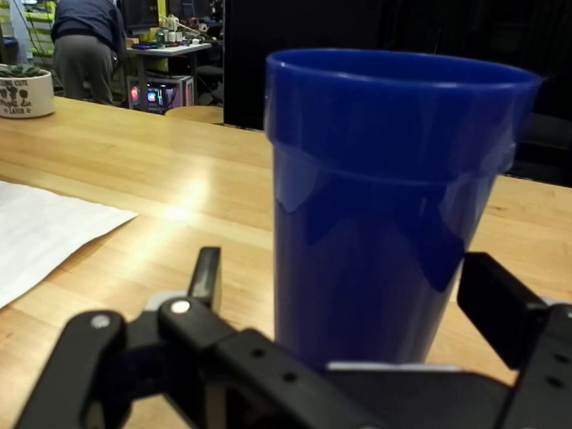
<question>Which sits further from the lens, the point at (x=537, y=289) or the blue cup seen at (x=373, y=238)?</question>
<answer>the point at (x=537, y=289)</answer>
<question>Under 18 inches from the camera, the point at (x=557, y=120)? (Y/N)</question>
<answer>N</answer>
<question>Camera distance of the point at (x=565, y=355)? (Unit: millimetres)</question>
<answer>94 millimetres</answer>
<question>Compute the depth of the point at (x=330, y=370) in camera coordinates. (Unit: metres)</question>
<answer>0.095 metres</answer>
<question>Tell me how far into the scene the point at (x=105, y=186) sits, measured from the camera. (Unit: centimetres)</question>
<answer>41.7 centimetres</answer>
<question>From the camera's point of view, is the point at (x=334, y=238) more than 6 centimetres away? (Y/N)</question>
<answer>Y</answer>
